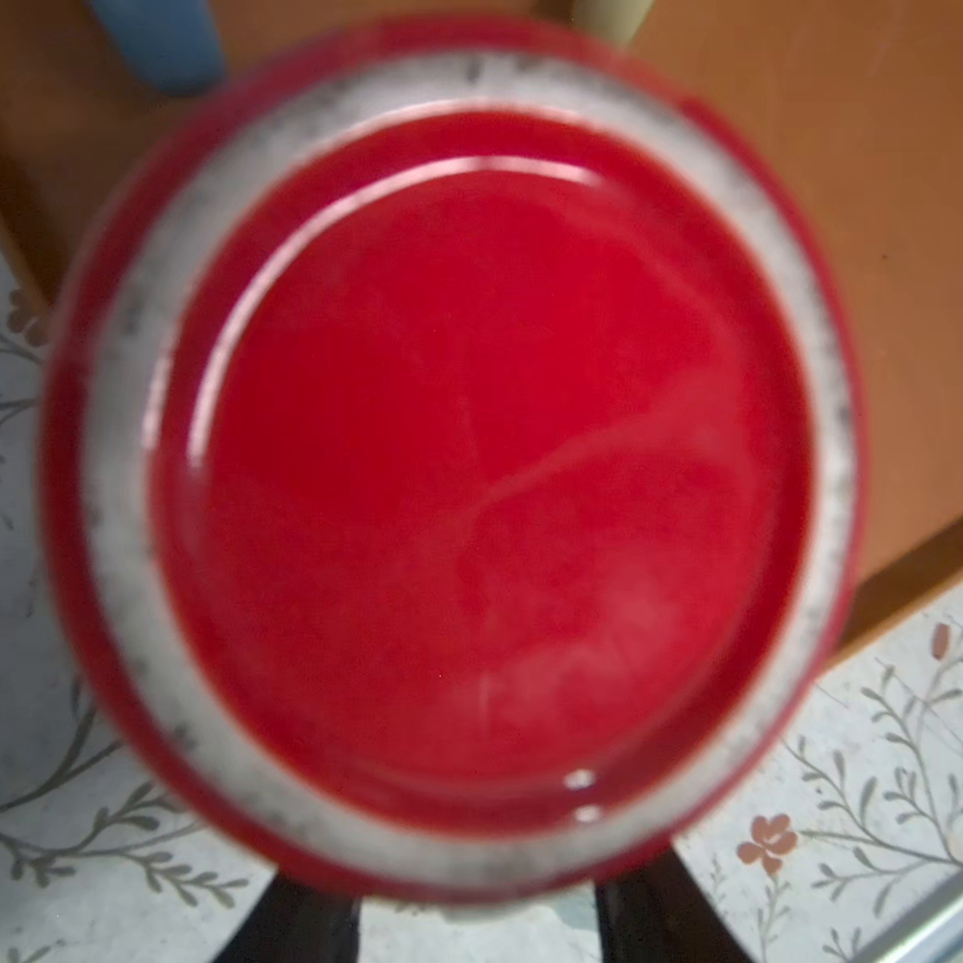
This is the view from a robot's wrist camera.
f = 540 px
[INFO] the blue mug horizontal offset from tool tip: left by 2 in
[INFO] the orange tray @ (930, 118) left-right relation to gripper: right
[INFO] the orange tray approach depth from the fingertips: 5 in
